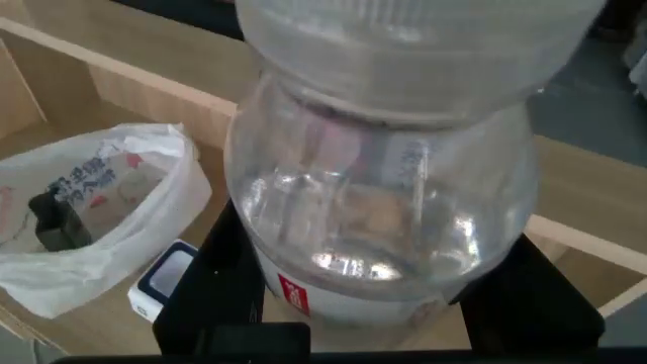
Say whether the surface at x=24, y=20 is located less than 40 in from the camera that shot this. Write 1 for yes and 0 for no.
1
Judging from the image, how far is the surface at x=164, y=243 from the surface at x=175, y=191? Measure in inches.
Approximately 3.8 in.
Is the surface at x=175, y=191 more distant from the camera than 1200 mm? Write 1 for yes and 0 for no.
0
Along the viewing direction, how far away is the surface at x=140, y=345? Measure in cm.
It's roughly 49.7 cm from the lens.
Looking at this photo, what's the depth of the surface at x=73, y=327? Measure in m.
I'd estimate 0.502 m.
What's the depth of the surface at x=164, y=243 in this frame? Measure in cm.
Somewhere near 55.4 cm.
